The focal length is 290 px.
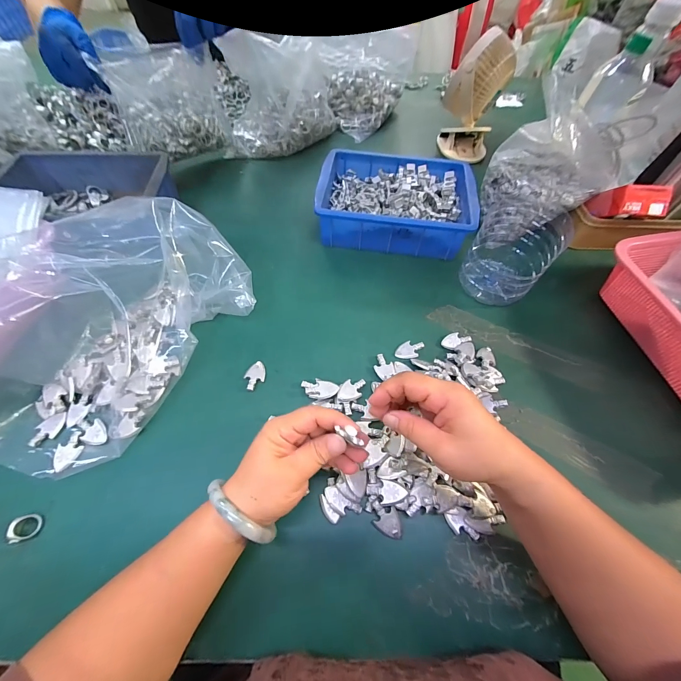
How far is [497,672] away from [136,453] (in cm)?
36.4

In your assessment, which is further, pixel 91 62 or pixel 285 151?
pixel 285 151

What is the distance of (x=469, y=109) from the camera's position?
0.567m

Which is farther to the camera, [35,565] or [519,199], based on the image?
[519,199]

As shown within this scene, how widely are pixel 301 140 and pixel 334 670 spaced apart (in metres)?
0.766

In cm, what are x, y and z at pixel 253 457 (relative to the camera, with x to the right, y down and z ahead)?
(-7.0, 9.3, 23.6)

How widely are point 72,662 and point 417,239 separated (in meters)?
0.534

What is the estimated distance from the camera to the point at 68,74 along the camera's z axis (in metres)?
0.444

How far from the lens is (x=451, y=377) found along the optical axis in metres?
0.359

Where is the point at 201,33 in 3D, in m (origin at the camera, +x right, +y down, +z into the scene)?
(-0.215, -0.474, 0.454)

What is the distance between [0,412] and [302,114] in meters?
0.668

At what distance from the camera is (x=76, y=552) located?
0.275 m

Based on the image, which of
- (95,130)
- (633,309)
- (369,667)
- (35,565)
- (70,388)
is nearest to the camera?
(369,667)

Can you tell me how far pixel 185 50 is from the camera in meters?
0.477

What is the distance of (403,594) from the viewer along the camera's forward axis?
0.868 feet

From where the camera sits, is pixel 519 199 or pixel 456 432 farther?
pixel 519 199

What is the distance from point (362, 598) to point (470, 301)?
38.4 centimetres

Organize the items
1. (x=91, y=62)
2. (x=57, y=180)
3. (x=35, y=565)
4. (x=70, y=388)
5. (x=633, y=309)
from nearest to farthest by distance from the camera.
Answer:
(x=35, y=565) < (x=70, y=388) < (x=633, y=309) < (x=91, y=62) < (x=57, y=180)

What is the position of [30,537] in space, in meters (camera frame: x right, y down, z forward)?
(-0.289, 0.184, 0.275)

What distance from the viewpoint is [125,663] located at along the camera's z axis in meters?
0.191

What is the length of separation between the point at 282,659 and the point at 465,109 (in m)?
0.817

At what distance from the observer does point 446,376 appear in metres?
0.356

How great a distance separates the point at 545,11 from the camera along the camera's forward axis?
1.750 metres
